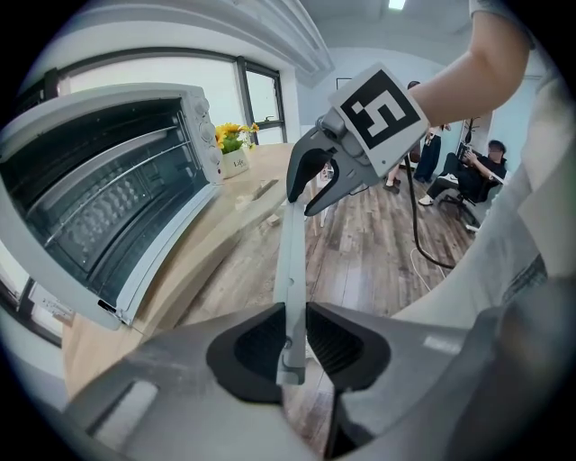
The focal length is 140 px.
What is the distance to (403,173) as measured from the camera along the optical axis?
81.74 inches

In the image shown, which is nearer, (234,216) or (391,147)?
(391,147)

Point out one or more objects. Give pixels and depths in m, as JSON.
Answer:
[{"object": "bar", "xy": [293, 253], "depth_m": 0.152}]

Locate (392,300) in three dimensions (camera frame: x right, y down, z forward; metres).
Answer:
(0.655, 0.426, 0.701)

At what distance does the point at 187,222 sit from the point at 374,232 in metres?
1.331

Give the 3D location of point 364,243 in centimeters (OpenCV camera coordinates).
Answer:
(61.9, 8.1, 106.8)

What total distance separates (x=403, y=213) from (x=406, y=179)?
1226mm

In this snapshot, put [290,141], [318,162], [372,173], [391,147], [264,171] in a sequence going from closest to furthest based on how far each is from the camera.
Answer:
[391,147] → [372,173] → [318,162] → [264,171] → [290,141]

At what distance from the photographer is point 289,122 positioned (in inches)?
72.72

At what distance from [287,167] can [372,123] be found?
36.4 centimetres

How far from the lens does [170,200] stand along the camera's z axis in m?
0.254

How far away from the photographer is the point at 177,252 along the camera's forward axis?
0.623ft

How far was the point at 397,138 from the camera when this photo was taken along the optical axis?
7.8 centimetres

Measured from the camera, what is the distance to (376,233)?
1123mm

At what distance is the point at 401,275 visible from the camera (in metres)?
0.804

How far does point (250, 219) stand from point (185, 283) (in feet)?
0.462

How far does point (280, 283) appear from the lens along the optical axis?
13.3 cm

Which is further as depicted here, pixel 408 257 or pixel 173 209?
pixel 408 257
